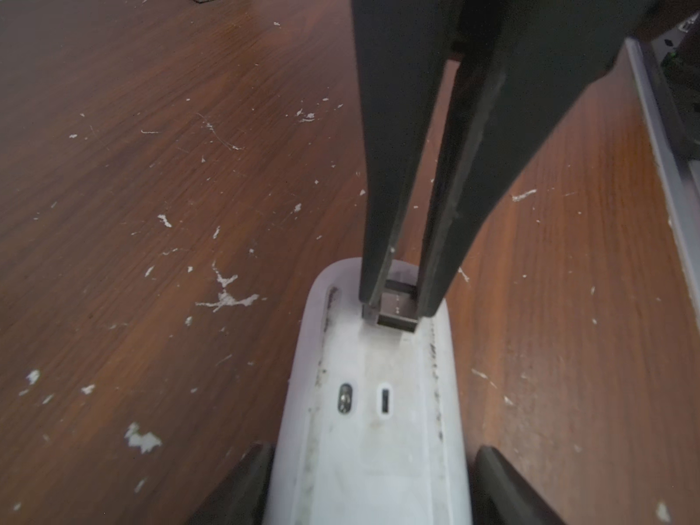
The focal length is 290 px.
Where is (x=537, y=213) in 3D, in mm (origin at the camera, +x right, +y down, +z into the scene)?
(109, -26, 163)

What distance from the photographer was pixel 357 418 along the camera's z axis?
87 millimetres

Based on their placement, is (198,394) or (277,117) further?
(277,117)

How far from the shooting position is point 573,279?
138 mm

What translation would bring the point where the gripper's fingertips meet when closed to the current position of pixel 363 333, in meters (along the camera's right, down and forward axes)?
(-0.002, -0.032, 0.013)

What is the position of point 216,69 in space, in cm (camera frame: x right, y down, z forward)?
(-11.6, -15.8, 28.1)

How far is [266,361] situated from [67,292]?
0.11 metres

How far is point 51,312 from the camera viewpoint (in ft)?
0.48

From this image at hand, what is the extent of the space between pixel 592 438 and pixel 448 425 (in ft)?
0.20

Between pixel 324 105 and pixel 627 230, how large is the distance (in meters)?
0.22

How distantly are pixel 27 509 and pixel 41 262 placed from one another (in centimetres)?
10.8

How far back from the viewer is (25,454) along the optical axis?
115mm

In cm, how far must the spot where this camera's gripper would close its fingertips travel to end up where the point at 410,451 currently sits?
1.6

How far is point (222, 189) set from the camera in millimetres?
188

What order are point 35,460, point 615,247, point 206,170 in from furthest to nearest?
1. point 206,170
2. point 615,247
3. point 35,460

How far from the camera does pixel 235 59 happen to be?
293mm

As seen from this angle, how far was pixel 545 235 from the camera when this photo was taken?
0.15 m

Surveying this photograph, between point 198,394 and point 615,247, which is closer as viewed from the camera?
point 198,394

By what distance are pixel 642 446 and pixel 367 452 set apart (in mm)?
102

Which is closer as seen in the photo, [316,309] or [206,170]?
[316,309]

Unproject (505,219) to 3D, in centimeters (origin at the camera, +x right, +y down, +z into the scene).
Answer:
(8.9, -2.2, 16.2)

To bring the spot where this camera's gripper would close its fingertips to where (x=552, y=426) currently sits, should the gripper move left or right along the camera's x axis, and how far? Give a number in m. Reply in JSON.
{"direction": "right", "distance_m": 0.069}

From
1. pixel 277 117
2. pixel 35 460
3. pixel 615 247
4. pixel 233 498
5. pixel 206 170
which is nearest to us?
pixel 233 498

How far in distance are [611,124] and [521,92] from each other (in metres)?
0.23

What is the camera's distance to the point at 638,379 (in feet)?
0.36

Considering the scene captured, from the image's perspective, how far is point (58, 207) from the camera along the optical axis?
18.6cm

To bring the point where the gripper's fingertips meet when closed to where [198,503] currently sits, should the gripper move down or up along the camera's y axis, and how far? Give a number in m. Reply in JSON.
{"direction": "down", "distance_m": 0.021}
